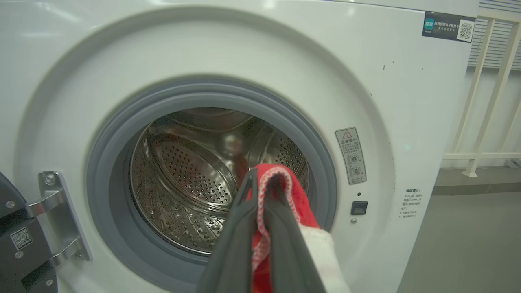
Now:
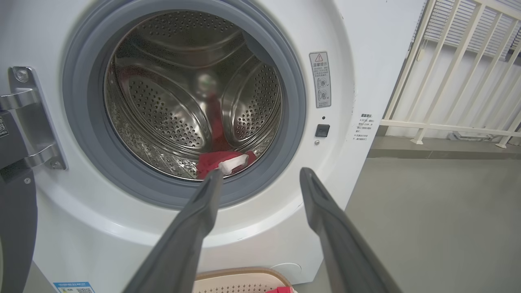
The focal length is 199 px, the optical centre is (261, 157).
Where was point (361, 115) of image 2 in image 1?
[406, 191]
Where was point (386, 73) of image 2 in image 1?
[431, 142]
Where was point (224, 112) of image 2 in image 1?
[250, 168]
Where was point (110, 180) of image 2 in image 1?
[131, 270]
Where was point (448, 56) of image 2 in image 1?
[490, 78]
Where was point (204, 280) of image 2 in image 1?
out of view
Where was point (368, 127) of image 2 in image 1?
[416, 203]
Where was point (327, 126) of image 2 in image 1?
[364, 202]
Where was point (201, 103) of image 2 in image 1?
[227, 162]
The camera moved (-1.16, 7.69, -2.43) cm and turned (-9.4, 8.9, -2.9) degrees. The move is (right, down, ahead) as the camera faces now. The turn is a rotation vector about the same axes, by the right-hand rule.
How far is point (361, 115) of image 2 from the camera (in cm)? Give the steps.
In image 1: (406, 191)
Lens distortion: small
Without the rotation = (406, 191) rotated by (9.4, -8.9, 2.9) degrees = (360, 162)
Disparity in y = 162 - 115 = 47 px
Pixels from centre = 162 - 157 = 5 px
Depth = (focal length × move down - pixels from centre × move ahead) / disparity = (199 × 7.69 - 5 × (-2.43)) / 47 = (1530.31 - (-12.15)) / 47 = 1542.46 / 47 = 32.8 cm
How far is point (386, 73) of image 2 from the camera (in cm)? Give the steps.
In image 1: (431, 142)
Lens distortion: too large to triangulate
Estimated depth ≈ 29.5 cm
